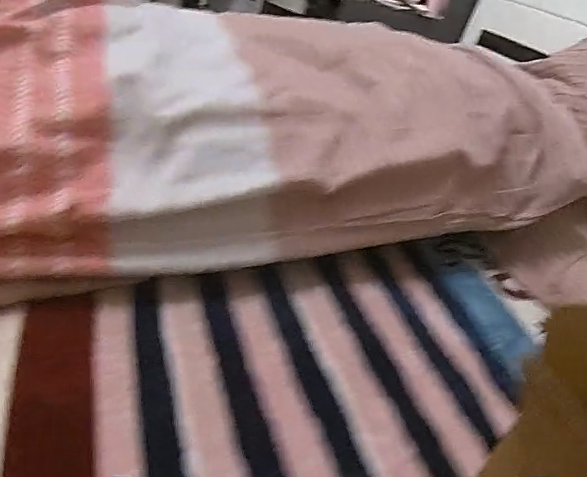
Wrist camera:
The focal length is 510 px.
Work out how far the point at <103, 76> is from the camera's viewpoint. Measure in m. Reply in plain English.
The point at <103, 76> appears at a camera distance of 0.495 meters.

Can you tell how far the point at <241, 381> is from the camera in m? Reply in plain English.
Seen from the camera, the point at <241, 381> lies at a depth of 0.416 meters.

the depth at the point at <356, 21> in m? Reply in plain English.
Measured from the camera, the point at <356, 21> is 1.414 meters away.

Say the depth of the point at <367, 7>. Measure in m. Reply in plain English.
The point at <367, 7> sits 1.401 meters from the camera.

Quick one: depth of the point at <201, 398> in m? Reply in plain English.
The point at <201, 398> is at a depth of 0.392 meters.

